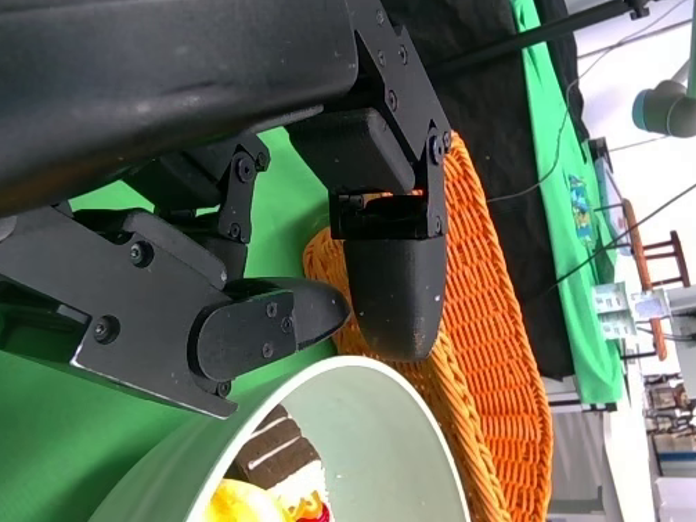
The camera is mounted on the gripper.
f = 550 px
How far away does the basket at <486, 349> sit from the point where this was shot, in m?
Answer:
0.476 metres
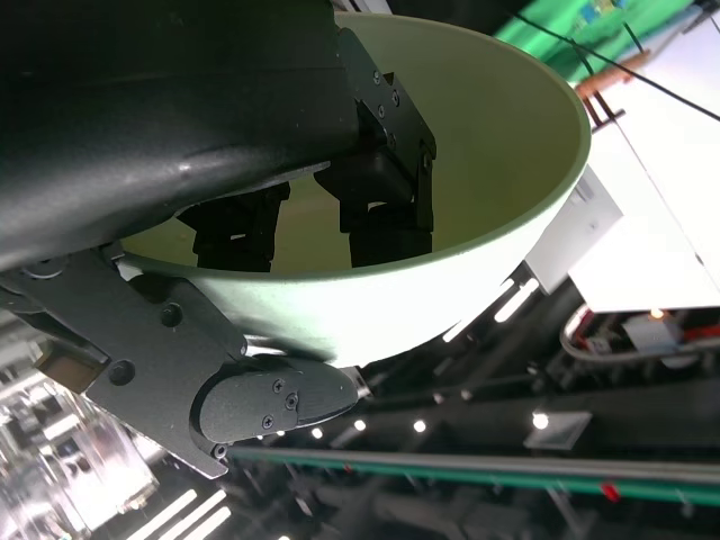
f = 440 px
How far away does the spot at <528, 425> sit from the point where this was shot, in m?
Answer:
4.012 metres
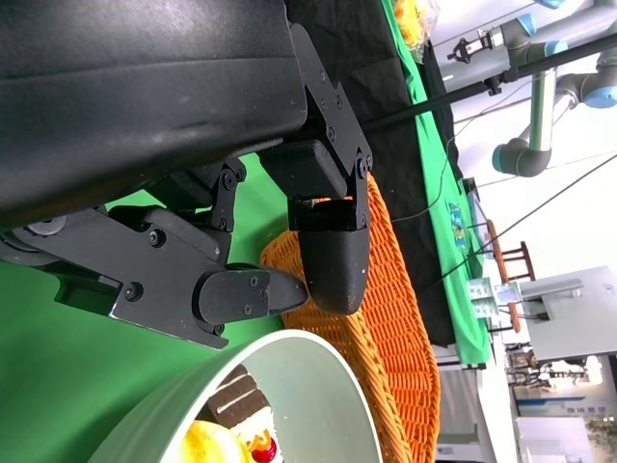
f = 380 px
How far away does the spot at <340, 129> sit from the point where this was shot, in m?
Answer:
0.120 metres
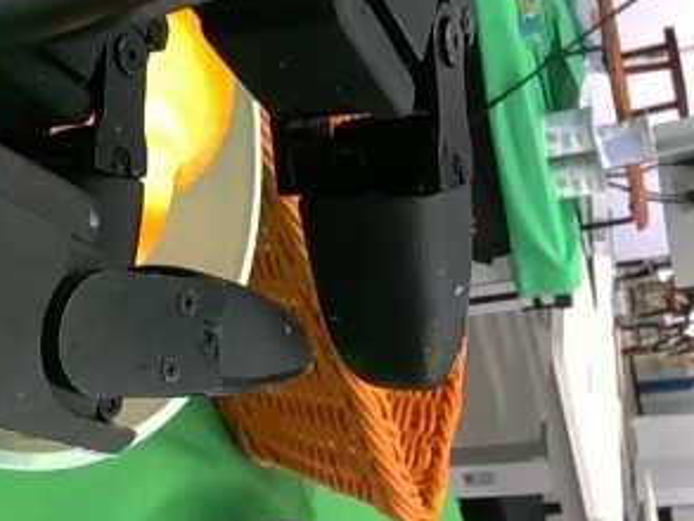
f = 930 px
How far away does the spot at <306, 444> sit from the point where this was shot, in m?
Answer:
0.414 metres
